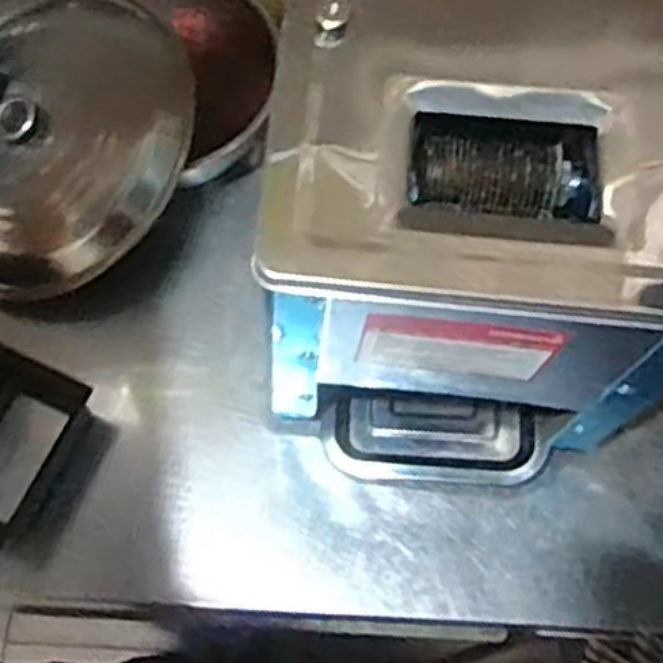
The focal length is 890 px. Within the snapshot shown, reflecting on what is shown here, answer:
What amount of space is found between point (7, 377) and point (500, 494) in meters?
0.440

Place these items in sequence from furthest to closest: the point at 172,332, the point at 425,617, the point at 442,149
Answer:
the point at 172,332 > the point at 425,617 > the point at 442,149

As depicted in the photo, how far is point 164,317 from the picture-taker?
0.837 metres

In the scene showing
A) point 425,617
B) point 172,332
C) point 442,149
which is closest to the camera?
point 442,149

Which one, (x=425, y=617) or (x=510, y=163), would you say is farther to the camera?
(x=425, y=617)

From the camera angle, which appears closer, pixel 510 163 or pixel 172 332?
pixel 510 163

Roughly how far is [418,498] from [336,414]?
9.8 centimetres

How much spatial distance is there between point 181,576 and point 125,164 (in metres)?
0.363

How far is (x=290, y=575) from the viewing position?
76.2 centimetres

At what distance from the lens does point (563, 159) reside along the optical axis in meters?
0.603

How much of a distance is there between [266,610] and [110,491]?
17.2 centimetres

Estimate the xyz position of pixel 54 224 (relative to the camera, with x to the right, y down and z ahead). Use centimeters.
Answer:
(-26.4, -10.2, 82.1)

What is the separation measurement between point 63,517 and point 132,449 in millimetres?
84

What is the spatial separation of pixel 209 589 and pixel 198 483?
87 millimetres

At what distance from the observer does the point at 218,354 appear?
2.680 feet

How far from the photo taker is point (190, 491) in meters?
0.758

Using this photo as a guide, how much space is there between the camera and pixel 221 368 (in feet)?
2.658

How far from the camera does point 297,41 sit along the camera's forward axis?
57.5cm

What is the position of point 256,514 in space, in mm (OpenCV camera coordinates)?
(-65, 156, 766)

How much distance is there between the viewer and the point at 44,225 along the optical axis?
0.824 m

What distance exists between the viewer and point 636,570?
769mm

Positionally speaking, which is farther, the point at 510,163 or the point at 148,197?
the point at 148,197

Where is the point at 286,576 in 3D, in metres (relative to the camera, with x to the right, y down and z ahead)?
(-0.039, 0.206, 0.762)
